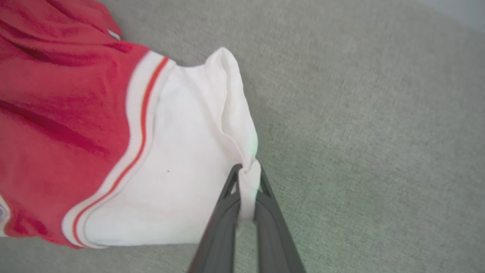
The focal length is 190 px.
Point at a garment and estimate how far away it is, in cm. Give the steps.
Location: (129, 134)
Edges: (130, 43), (130, 245)
Span in the image = 245 − 43 = 202 px
Actual span ≈ 14.0 cm
Depth = focal length × actual span / span in the image = 190 × 14.0 / 202 = 13.2 cm
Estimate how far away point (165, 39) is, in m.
0.156
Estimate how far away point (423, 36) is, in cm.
16.1
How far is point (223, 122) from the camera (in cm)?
12.4
